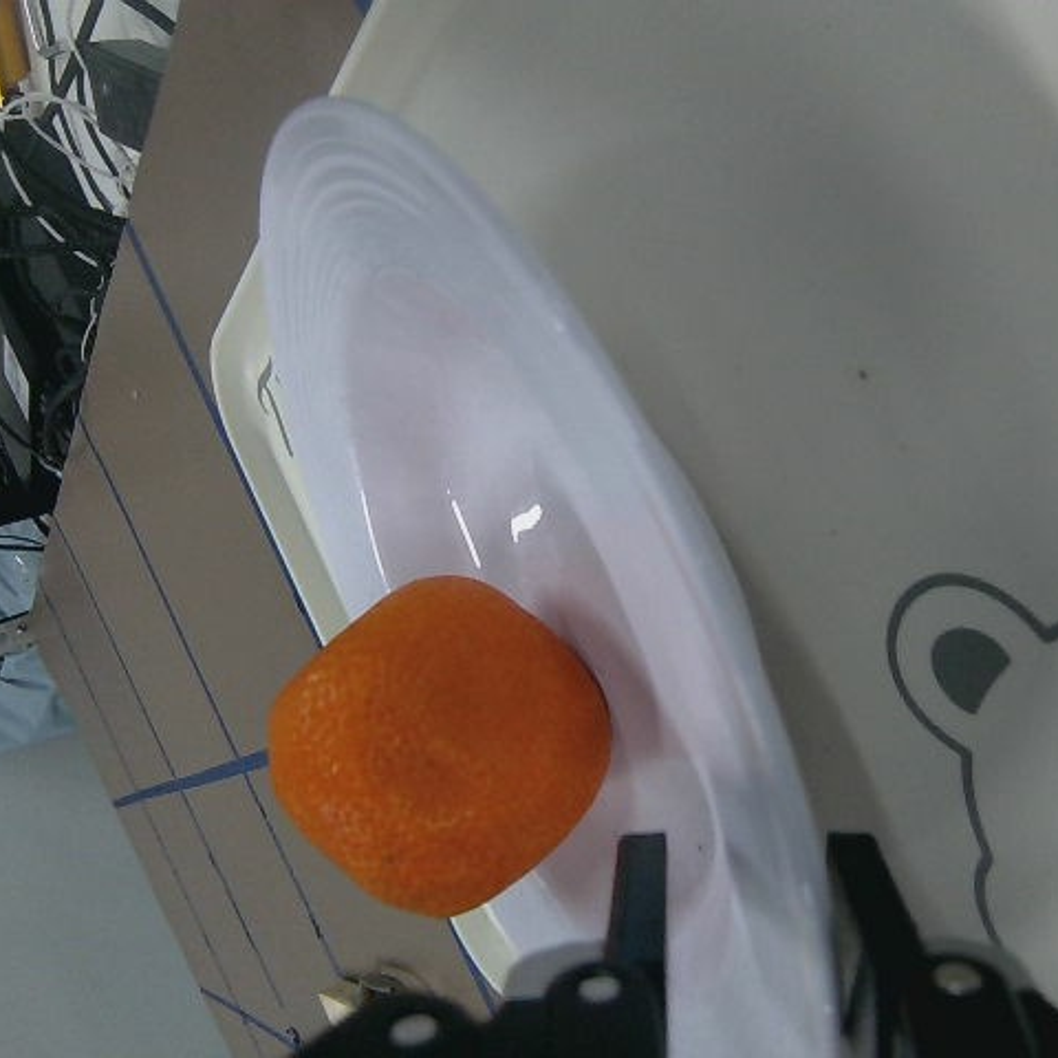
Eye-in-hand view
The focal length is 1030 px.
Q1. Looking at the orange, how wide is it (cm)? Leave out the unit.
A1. 6.1

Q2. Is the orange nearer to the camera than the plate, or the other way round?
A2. orange

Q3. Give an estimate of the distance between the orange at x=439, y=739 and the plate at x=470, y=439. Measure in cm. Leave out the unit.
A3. 6.7

